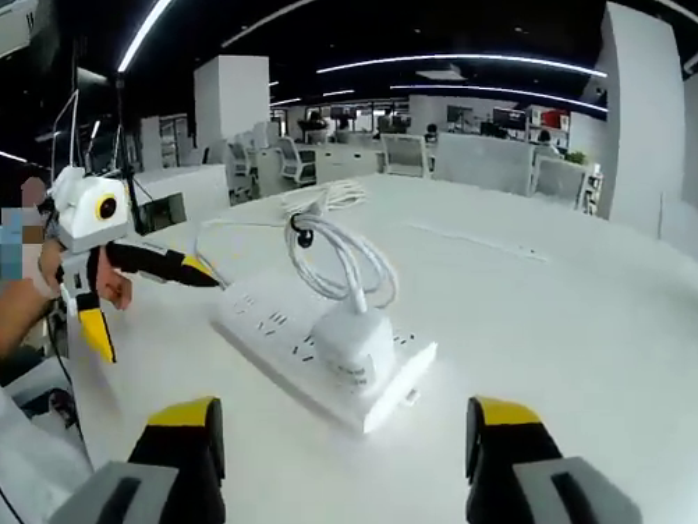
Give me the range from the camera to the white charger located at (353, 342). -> 15.1 centimeters.
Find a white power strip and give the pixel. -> (279, 329)
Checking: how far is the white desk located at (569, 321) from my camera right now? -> 26.5 centimeters.
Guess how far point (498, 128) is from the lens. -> 384.0 centimeters.
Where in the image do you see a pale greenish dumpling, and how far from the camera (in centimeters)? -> I don't see the pale greenish dumpling anywhere in the frame.
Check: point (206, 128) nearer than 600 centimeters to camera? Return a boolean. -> True
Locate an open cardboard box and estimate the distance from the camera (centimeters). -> I don't see the open cardboard box anywhere in the frame.
